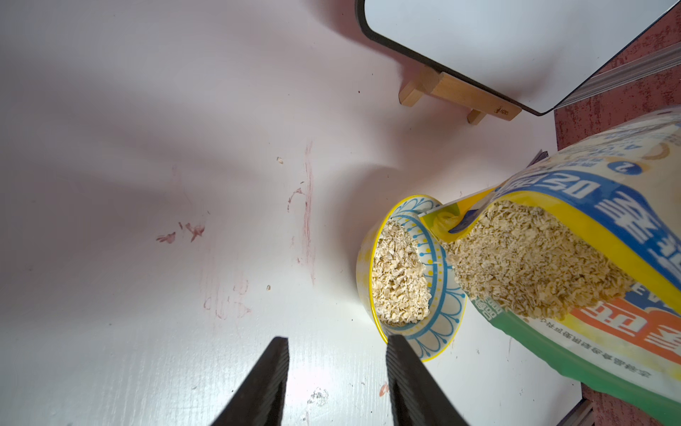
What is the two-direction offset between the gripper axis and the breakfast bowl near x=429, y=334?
7.4 centimeters to the right / 8.4 centimeters down

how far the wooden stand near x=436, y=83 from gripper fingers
roughly 23.4 centimeters

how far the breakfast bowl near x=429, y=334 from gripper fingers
roughly 13.1 centimeters

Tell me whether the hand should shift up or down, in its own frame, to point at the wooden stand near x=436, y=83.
up

